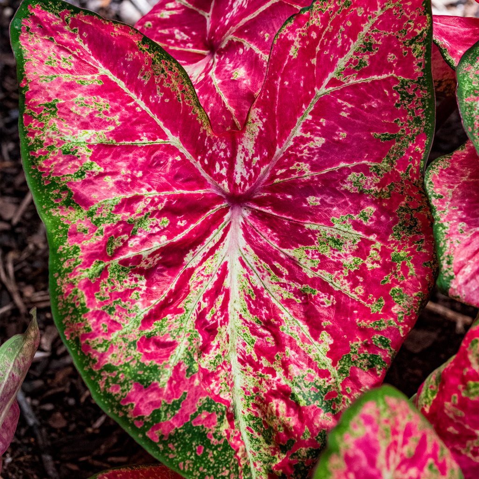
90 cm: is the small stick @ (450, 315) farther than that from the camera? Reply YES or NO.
NO.
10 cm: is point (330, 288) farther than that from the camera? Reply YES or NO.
YES.
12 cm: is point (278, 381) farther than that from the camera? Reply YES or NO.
YES.
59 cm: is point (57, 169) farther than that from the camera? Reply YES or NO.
NO.
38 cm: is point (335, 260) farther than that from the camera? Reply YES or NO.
NO.
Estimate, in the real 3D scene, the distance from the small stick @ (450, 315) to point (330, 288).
Approximately 15.9 cm.
